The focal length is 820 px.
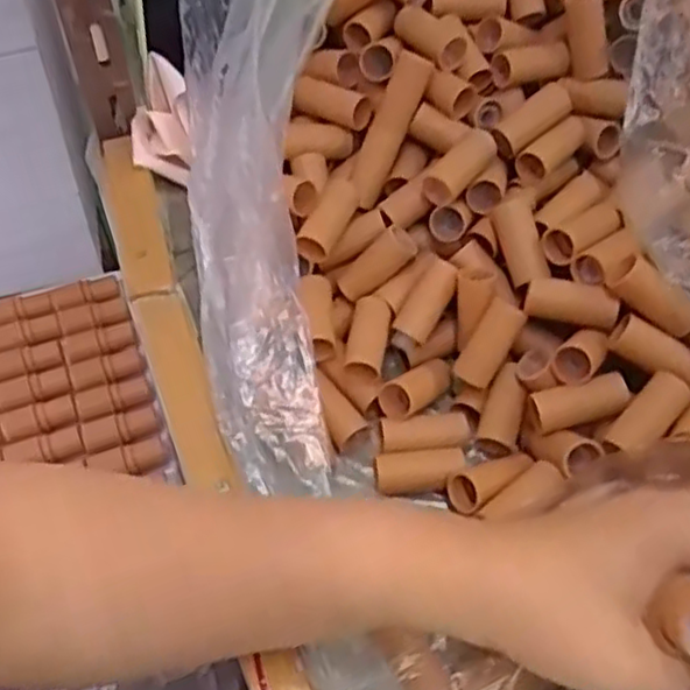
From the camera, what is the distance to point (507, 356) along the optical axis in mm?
428

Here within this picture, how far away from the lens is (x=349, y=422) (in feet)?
1.412

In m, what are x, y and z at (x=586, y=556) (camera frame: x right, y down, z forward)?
(0.083, 0.073, 0.279)

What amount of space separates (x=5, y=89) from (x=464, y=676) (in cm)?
56.6

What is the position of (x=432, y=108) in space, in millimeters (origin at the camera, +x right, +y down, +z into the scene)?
(50, -135, 472)

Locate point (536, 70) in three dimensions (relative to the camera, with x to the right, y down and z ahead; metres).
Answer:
(0.113, -0.162, 0.486)

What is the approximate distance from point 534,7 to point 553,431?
0.859ft

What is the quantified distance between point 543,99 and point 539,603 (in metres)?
0.302

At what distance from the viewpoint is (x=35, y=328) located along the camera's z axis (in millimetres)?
698

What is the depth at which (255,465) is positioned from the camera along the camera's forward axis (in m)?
0.399

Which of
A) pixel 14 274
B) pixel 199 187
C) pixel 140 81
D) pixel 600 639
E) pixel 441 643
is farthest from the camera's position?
pixel 14 274

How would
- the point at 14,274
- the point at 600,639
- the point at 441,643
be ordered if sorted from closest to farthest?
the point at 600,639 < the point at 441,643 < the point at 14,274

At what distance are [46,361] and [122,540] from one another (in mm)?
406

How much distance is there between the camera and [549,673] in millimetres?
283

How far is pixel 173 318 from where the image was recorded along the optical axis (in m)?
0.470

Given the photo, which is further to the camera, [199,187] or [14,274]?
[14,274]

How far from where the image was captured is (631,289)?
39.2 centimetres

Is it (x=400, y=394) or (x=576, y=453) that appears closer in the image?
(x=576, y=453)

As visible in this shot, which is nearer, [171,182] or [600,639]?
[600,639]

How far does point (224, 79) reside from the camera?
40.9 centimetres

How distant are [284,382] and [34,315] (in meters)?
0.386

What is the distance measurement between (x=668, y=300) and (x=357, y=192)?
7.09 inches

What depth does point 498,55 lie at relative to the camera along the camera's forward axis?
1.569 ft
